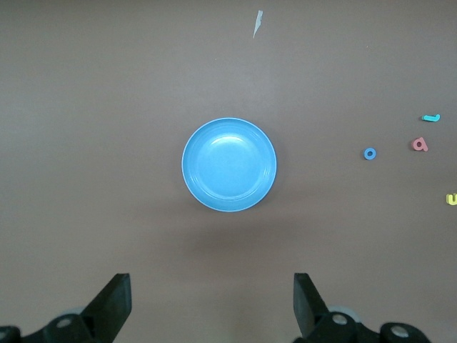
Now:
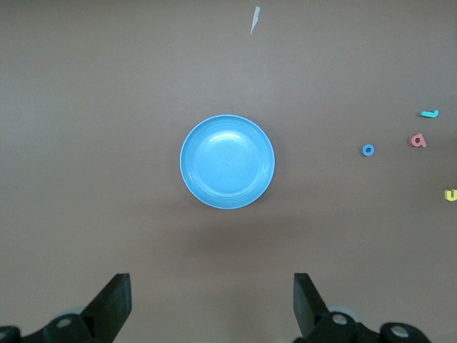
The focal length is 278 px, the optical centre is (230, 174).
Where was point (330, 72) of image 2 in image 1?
[332, 76]
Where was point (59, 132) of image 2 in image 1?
[62, 134]
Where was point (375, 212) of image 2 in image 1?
[376, 216]
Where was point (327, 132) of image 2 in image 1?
[329, 136]
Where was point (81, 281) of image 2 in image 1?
[82, 284]
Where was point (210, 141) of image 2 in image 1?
[212, 144]
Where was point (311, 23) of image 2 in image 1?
[313, 28]
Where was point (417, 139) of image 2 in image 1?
[418, 143]
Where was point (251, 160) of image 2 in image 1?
[253, 163]
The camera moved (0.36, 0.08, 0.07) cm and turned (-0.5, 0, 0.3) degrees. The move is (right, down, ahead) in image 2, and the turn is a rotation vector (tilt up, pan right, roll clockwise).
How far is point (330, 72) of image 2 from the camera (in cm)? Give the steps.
Same point in image 1: (332, 76)
Lens distortion: small
Without the rotation = (332, 76) rotated by (0.5, 0, -0.3) degrees = (332, 73)
Shift in x = 332 - 330 = 2 px, too small to triangulate
Depth by eye: about 56.7 cm
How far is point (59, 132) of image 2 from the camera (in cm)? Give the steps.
Same point in image 1: (62, 134)
Lens distortion: small
Without the rotation = (62, 134) rotated by (0.5, 0, -0.3) degrees = (62, 132)
Shift in x = 62 - 59 = 3 px, too small to triangulate
Depth by eye: about 59.2 cm
